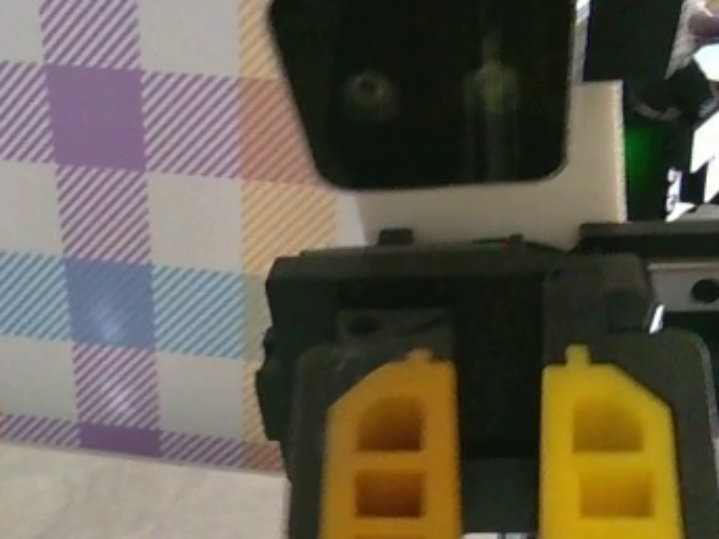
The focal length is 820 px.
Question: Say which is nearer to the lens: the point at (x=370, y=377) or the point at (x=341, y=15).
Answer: The point at (x=341, y=15)

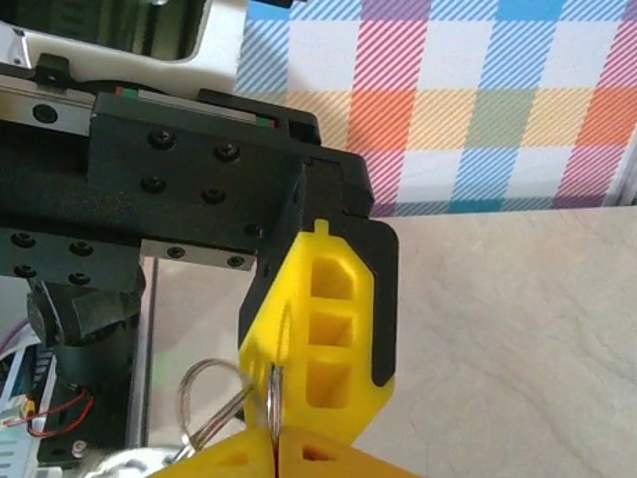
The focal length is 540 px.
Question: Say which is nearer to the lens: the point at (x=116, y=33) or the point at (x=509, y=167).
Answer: The point at (x=116, y=33)

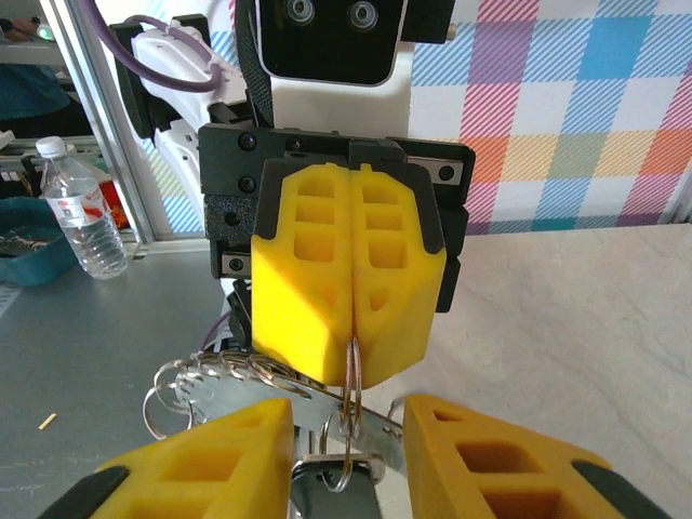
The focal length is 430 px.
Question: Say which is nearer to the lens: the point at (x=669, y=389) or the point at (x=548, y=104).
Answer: The point at (x=669, y=389)

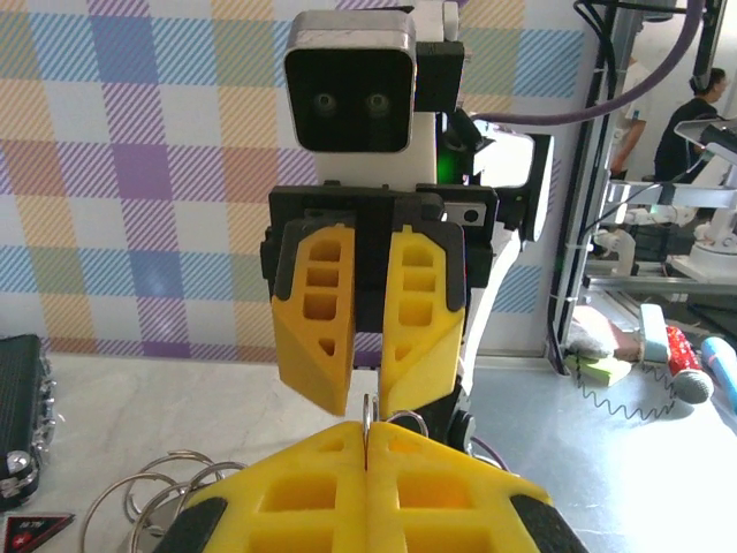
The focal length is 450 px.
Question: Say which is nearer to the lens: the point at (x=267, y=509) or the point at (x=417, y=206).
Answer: The point at (x=267, y=509)

